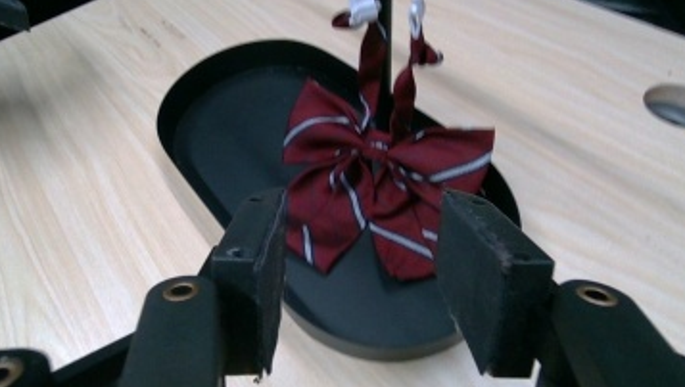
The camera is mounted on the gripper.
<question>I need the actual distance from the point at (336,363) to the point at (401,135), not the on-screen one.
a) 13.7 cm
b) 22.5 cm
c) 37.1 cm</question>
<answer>a</answer>
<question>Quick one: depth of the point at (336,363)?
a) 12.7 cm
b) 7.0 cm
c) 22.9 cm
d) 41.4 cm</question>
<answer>c</answer>
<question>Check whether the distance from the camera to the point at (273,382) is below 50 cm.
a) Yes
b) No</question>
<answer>a</answer>
